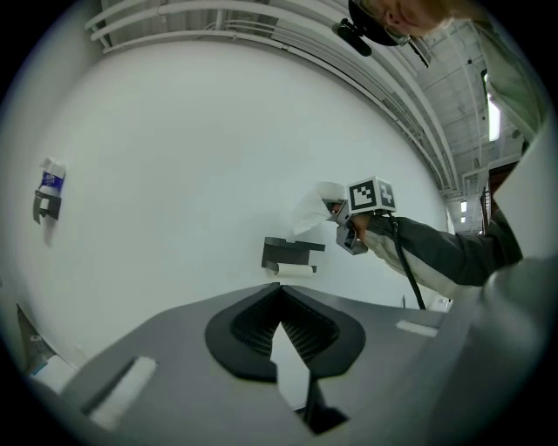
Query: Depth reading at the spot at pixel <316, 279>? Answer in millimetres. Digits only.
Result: 440
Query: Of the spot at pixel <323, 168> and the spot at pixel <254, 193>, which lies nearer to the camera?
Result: spot at pixel <254, 193>
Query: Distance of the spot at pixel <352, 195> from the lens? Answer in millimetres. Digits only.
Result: 239
